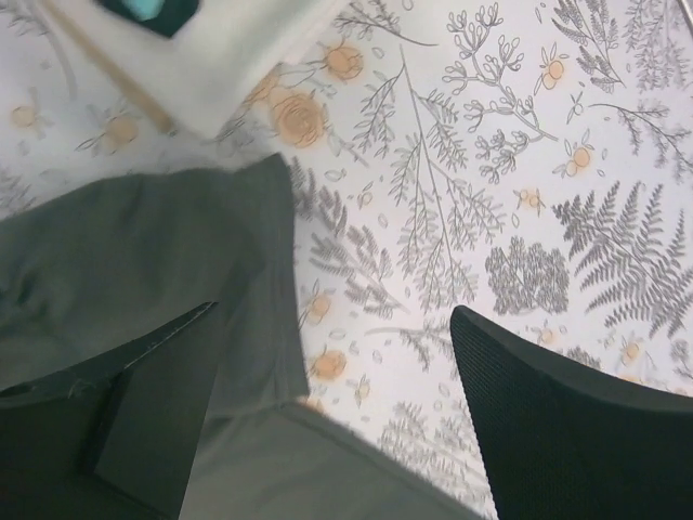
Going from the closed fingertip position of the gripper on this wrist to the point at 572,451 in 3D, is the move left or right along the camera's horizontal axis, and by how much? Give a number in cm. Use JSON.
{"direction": "right", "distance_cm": 4.1}

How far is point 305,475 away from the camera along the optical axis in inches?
10.62

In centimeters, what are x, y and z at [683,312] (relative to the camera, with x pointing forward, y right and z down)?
(32.1, 26.5, 3.7)

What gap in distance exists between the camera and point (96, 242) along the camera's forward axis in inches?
8.40

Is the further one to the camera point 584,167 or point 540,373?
point 584,167

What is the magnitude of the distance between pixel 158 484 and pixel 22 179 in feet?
0.58

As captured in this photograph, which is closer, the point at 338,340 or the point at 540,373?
the point at 540,373

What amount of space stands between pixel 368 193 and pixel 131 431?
18.4 centimetres

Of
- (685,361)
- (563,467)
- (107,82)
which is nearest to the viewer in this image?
(563,467)

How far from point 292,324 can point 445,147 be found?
13.6cm

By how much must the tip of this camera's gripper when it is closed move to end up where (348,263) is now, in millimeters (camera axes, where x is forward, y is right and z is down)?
(99, 7, -18)

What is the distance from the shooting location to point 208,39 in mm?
168

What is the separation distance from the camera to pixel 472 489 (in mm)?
305

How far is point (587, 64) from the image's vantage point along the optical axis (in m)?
0.26

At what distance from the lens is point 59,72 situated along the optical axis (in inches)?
7.71

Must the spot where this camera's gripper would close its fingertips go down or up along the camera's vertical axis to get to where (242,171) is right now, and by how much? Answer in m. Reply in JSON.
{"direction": "up", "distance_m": 0.066}

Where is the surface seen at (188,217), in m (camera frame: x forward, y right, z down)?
(0.220, -0.078, -0.024)

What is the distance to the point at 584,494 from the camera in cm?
6.9

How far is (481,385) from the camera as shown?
117mm

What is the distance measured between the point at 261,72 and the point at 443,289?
16.5cm

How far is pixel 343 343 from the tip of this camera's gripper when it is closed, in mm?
113

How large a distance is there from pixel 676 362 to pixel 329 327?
28.4 centimetres

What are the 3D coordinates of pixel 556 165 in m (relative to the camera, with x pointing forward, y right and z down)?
(0.269, 0.139, -0.063)

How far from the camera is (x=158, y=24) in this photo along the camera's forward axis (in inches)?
5.72

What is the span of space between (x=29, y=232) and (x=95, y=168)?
0.145 feet

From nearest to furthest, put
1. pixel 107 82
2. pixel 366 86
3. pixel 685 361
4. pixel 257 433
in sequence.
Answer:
pixel 107 82, pixel 366 86, pixel 257 433, pixel 685 361

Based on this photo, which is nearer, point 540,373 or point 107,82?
point 540,373
